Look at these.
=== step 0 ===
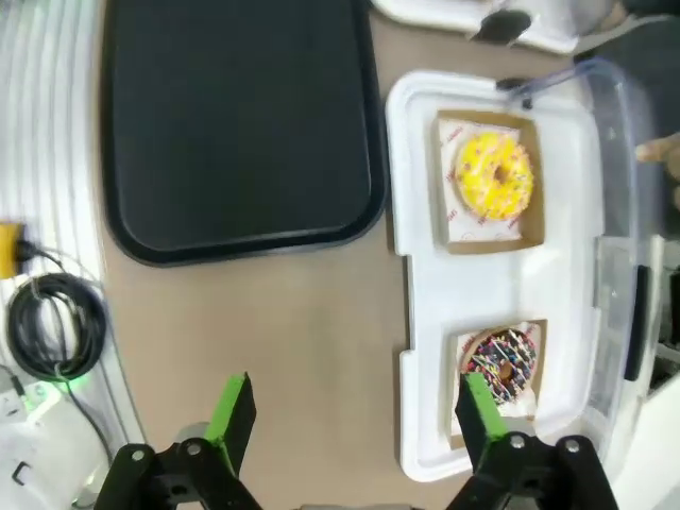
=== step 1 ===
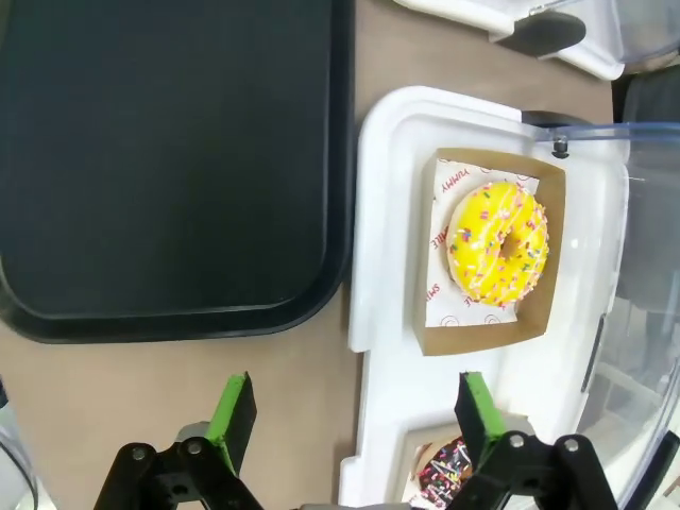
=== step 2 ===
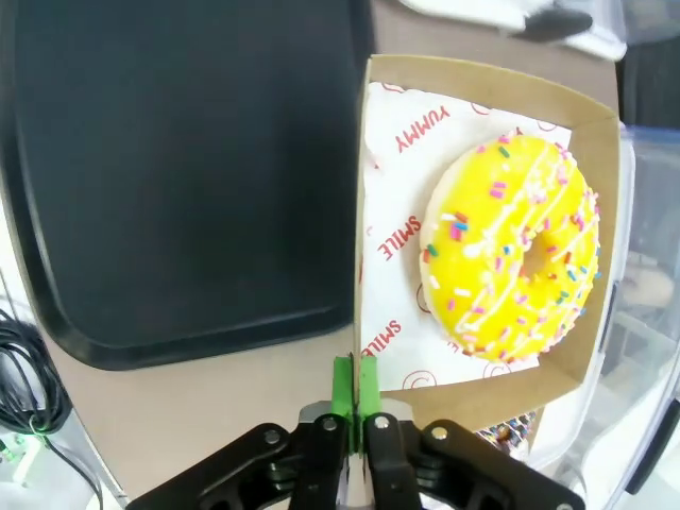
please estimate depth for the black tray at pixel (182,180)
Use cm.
~23.4 cm.
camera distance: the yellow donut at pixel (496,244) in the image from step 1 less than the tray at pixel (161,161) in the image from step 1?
No.
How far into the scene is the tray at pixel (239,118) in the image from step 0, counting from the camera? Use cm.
~33.0 cm.
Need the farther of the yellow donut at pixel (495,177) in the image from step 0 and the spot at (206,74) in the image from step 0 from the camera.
The yellow donut at pixel (495,177) in the image from step 0.
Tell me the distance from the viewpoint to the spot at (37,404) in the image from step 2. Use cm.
~35.4 cm.
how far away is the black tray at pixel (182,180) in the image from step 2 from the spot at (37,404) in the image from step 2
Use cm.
~38.5 cm.
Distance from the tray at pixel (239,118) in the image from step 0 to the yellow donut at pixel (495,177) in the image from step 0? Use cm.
~26.1 cm.
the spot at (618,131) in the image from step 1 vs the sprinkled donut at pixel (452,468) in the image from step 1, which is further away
The sprinkled donut at pixel (452,468) in the image from step 1.
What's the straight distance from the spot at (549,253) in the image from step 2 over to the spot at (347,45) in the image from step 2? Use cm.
~19.3 cm.
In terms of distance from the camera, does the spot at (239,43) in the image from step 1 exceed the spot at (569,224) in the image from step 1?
No.
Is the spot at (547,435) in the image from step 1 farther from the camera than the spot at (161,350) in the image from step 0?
Yes.
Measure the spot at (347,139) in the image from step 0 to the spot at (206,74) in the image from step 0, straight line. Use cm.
~15.1 cm.
